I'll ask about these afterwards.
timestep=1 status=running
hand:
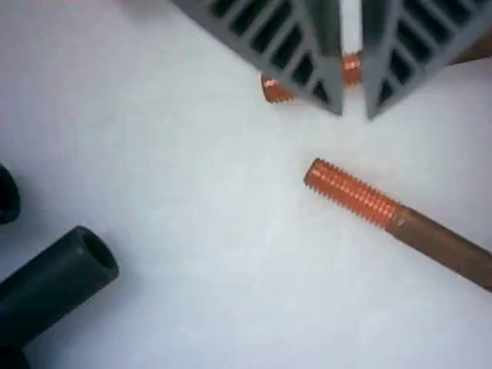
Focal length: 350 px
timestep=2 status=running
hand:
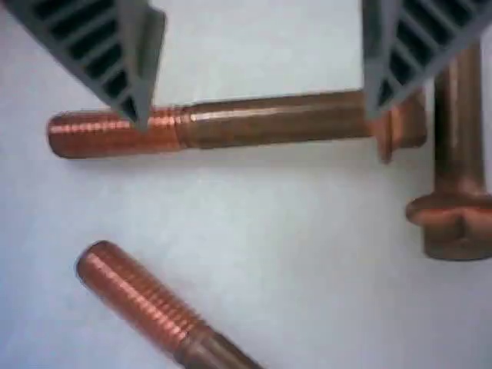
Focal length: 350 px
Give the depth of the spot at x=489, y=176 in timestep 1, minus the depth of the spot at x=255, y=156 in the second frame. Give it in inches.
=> 2.3 in
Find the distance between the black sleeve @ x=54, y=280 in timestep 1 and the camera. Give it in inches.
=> approx. 7.2 in
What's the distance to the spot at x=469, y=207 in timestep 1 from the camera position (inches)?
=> approx. 8.6 in
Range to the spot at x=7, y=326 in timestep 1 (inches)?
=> approx. 7.2 in
